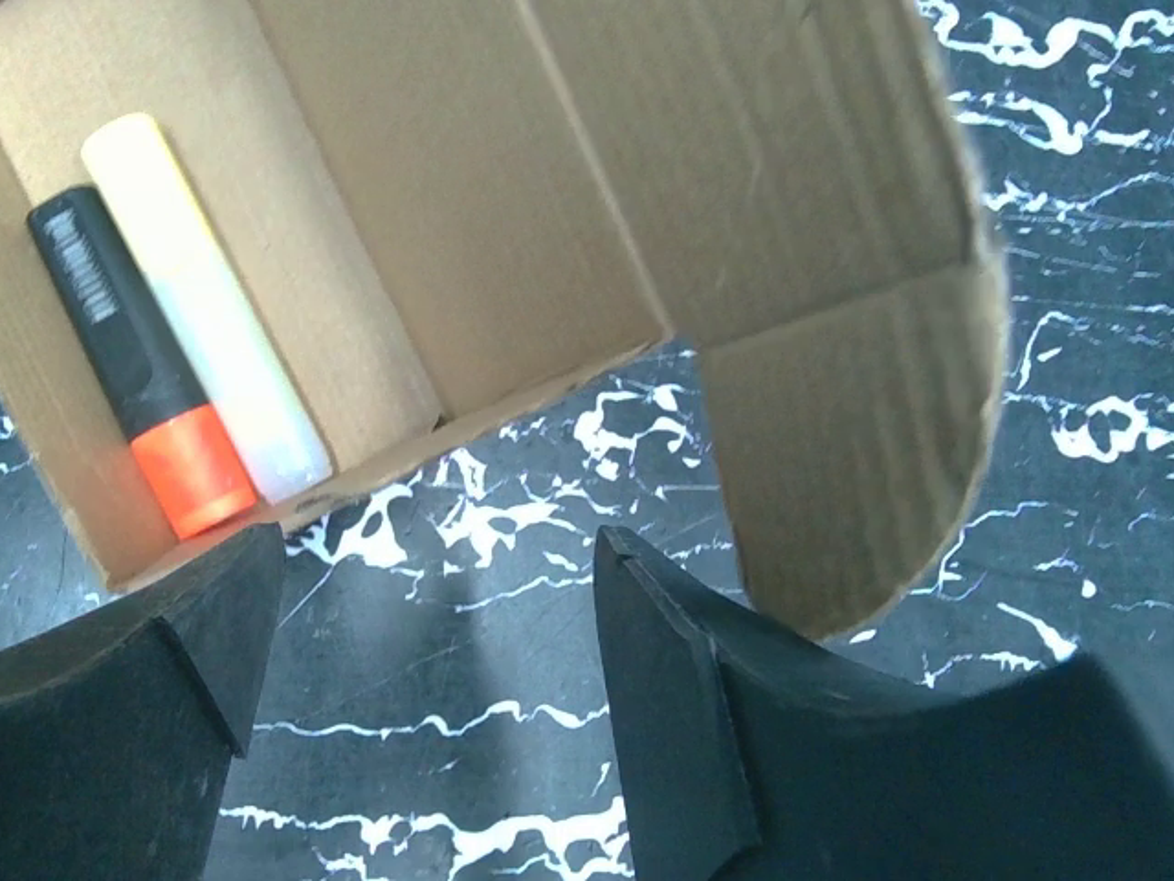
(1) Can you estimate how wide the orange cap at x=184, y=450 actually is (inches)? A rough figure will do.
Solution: Approx. 1 in
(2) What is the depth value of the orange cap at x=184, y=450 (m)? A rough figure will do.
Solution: Approx. 0.23 m
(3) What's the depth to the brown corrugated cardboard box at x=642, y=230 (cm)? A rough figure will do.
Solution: Approx. 11 cm
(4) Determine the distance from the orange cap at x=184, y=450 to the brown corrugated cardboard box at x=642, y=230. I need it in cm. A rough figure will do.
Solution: Approx. 16 cm
